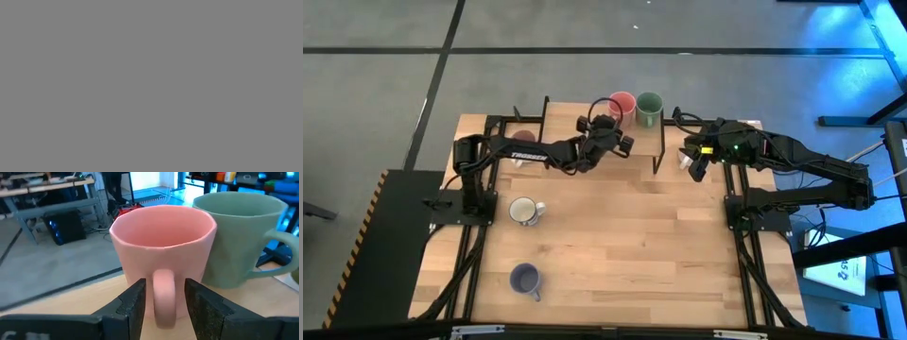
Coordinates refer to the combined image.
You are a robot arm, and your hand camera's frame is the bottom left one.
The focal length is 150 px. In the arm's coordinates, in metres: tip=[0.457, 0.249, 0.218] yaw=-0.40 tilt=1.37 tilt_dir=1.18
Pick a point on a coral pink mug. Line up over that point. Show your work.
Coral pink mug: pixel (161, 249)
Spot straight below the gripper: (164, 283)
Error right in the picture ≈ -0.002 m
Error up in the picture ≈ 0.000 m
Picture right, in the arm's axes = (cos(yaw), sin(yaw)) = (cos(-0.40), sin(-0.40)) = (0.921, -0.389)
Picture up, in the arm's axes = (-sin(yaw), cos(yaw)) = (0.389, 0.921)
Move = error right · picture right + error up · picture up = -0.002 · (0.921, -0.389) + 0.000 · (0.389, 0.921) = (-0.002, 0.001) m
Goal = tip + move = (0.457, 0.249) + (-0.002, 0.001) = (0.455, 0.250) m
Distance to move = √((-0.002)² + 0.001²) = 0.002 m
Lined up to begin with (within 0.02 m)? 0.002 < 0.02, so yes
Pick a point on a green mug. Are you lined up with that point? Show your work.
Green mug: pixel (240, 235)
Spot straight below the gripper: (164, 283)
Error right in the picture ≈ 0.071 m
Error up in the picture ≈ 0.043 m
Picture right, in the arm's axes = (cos(yaw), sin(yaw)) = (cos(-0.40), sin(-0.40)) = (0.921, -0.389)
Picture up, in the arm's axes = (-sin(yaw), cos(yaw)) = (0.389, 0.921)
Move = error right · picture right + error up · picture up = 0.071 · (0.921, -0.389) + 0.043 · (0.389, 0.921) = (0.082, 0.012) m
Goal = tip + move = (0.457, 0.249) + (0.082, 0.012) = (0.539, 0.261) m
Distance to move = √(0.082² + 0.012²) = 0.083 m
Lined up (within 0.02 m)? 0.083 ≥ 0.02, so no
